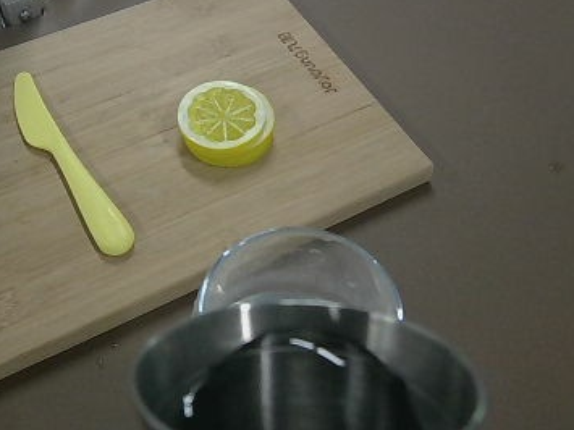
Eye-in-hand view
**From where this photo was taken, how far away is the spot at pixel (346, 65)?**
0.561 m.

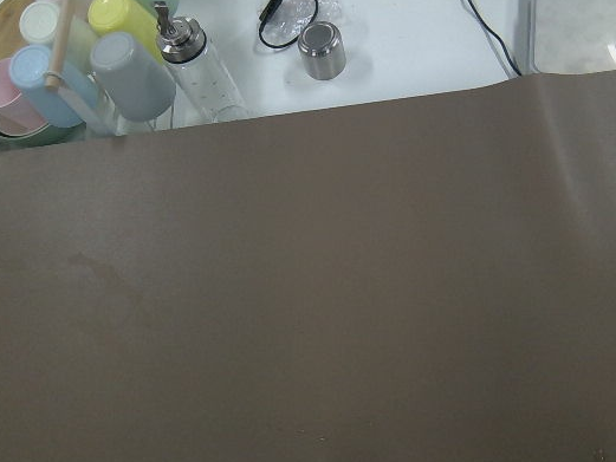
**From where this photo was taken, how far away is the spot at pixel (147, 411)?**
0.510 m.

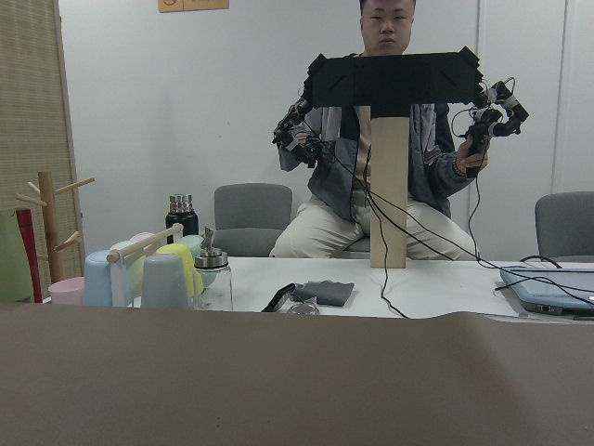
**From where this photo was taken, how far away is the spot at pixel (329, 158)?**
1.524 m.

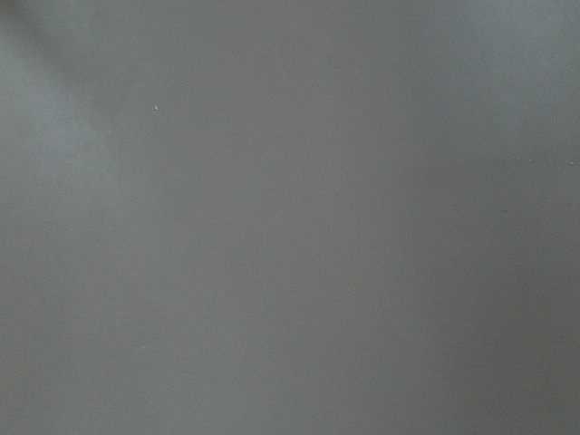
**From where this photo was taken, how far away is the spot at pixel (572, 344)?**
0.381 m.

